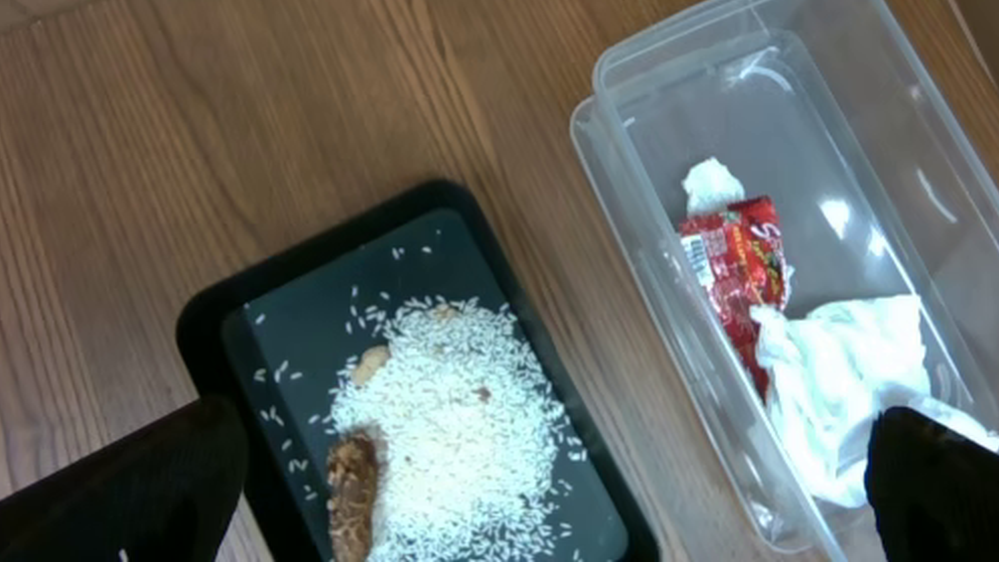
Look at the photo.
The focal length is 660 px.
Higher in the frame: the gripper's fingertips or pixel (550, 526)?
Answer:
The gripper's fingertips.
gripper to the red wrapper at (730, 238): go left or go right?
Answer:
right
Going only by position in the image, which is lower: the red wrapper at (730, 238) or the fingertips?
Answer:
The fingertips.
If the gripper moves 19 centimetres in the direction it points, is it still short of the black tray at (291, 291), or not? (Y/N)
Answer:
Y.
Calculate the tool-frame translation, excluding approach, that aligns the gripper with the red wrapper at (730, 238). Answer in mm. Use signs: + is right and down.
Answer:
106, 128
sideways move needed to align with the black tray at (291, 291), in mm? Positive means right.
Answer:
-167
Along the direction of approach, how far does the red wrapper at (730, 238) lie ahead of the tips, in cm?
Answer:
28.6
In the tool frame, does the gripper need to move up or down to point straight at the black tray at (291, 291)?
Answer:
down
